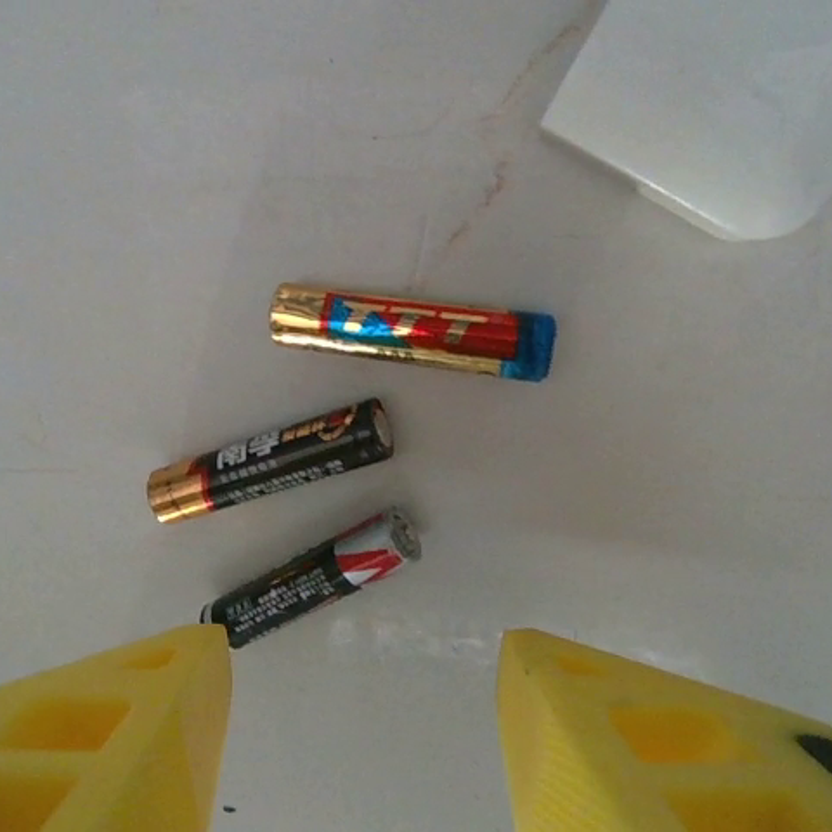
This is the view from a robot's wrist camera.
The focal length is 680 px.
**Question:** If the two objects switched spots, which would shift right in the camera's view, the glossy gold-and-red battery located at (411, 331) or the batteries?
**Answer:** The batteries

**Question:** Which is safer from a crop that removes the top part of the photo, the black-and-gold battery located at (222, 477) or the glossy gold-and-red battery located at (411, 331)?
**Answer:** The black-and-gold battery

**Question:** With x increasing rightward in the image, would sorting the list [the glossy gold-and-red battery located at (411, 331), the batteries] by ascending x leave it unchanged?
**Answer:** No

**Question:** If objects were handed over in order from the top of the image to the bottom, which of the glossy gold-and-red battery located at (411, 331) or the black-and-gold battery located at (222, 477) would be handed over last?
**Answer:** The black-and-gold battery

